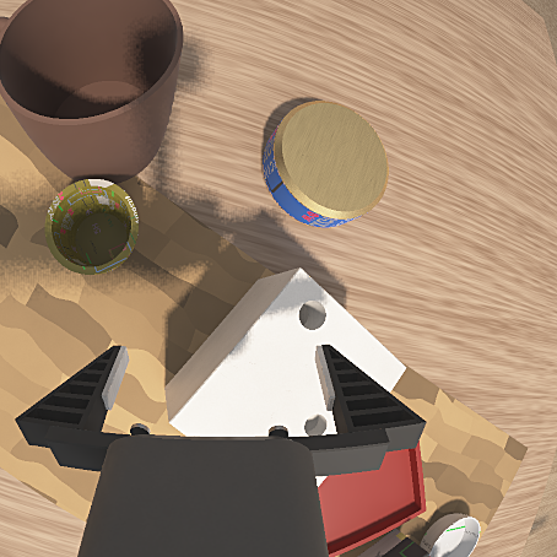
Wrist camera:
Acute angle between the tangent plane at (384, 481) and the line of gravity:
90°
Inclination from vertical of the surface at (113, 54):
4°
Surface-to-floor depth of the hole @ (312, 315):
2.2 cm
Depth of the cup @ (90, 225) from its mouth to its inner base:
4.0 cm
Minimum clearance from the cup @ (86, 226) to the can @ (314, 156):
9.0 cm
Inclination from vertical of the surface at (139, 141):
2°
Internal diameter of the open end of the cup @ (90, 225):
4.4 cm
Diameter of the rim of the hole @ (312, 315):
1.4 cm
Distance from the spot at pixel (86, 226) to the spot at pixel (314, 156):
15.1 cm
